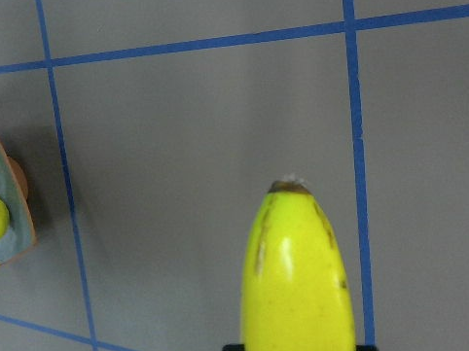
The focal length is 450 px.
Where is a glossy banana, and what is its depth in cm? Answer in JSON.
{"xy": [296, 301], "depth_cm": 13.9}
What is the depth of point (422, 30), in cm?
38.1
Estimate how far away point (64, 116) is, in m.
0.592
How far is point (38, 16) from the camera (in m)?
0.581
